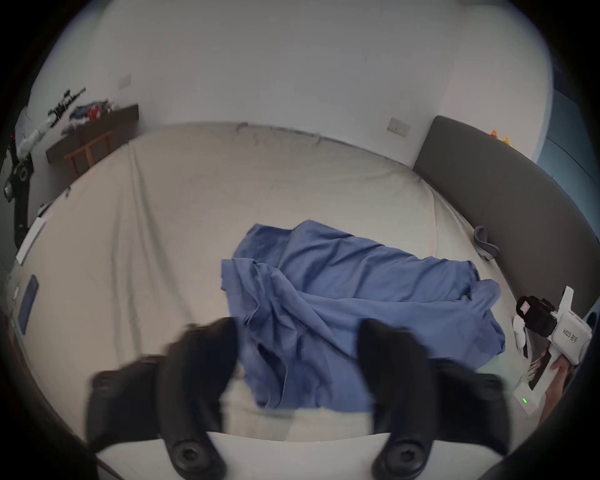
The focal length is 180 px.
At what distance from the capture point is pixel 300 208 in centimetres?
40.8

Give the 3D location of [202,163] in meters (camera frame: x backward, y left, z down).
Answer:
(-0.488, 0.319, -0.250)

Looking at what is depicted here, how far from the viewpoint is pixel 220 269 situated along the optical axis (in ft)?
0.839

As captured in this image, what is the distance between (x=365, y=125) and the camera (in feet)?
3.272

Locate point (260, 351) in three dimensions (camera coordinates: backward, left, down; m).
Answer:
(-0.172, 0.044, 0.125)

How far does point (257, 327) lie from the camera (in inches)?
7.33

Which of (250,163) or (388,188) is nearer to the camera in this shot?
(250,163)

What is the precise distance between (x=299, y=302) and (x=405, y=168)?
4.199 feet

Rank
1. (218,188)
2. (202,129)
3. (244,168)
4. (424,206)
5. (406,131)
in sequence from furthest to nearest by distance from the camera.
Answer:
(406,131)
(202,129)
(424,206)
(244,168)
(218,188)

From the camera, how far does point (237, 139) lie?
0.714 m

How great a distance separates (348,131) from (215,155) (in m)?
0.914

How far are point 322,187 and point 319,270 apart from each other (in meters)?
0.307

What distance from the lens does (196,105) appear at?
2.782 ft

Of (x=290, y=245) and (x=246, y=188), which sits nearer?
(x=290, y=245)

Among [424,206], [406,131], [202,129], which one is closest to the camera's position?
[424,206]

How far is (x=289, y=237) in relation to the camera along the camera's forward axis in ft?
1.023

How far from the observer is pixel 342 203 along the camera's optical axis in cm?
46.9

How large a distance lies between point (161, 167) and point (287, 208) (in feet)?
1.531

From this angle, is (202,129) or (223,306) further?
(202,129)

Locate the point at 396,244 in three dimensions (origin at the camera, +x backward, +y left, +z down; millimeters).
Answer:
(-391, -234, 8)

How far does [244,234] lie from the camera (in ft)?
1.039

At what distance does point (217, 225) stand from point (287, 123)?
3.323 feet

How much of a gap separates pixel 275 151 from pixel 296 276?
0.594 metres
